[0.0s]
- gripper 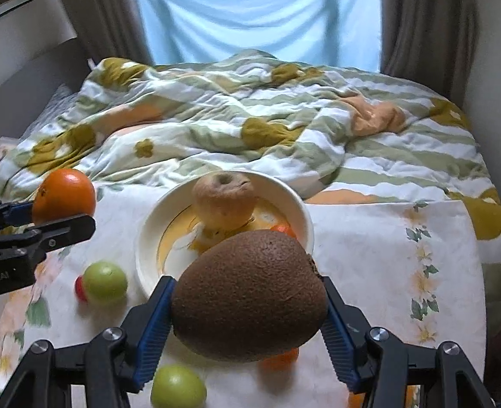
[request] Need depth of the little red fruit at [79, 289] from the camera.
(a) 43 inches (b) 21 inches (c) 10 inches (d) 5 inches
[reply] (c) 10 inches
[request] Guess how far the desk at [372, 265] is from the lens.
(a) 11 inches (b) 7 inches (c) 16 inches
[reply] (a) 11 inches
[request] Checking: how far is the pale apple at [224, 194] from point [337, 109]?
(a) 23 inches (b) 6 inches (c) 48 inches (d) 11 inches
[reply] (a) 23 inches
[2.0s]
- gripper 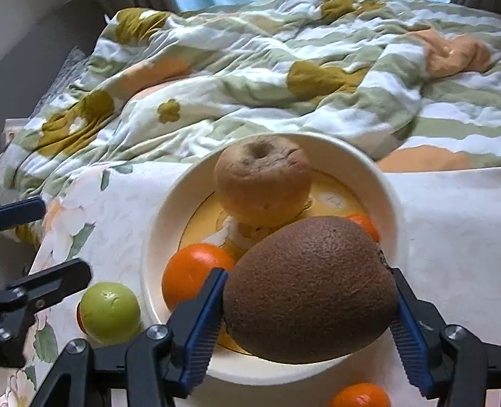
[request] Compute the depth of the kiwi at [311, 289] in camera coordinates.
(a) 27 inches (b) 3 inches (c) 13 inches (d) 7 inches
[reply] (b) 3 inches
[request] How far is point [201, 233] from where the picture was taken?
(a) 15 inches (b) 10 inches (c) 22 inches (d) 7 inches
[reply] (b) 10 inches
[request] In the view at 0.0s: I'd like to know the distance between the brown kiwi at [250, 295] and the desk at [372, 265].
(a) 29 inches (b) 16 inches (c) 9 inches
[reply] (c) 9 inches
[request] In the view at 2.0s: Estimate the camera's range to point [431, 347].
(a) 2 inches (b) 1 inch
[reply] (a) 2 inches
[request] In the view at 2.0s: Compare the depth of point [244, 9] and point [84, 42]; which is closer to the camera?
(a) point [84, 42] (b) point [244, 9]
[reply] (b) point [244, 9]
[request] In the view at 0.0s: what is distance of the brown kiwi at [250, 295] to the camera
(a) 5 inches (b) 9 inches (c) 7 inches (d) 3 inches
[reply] (d) 3 inches
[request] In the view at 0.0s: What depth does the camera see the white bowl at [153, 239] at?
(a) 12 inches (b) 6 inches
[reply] (a) 12 inches
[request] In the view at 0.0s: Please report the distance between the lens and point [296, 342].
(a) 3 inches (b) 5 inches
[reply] (a) 3 inches
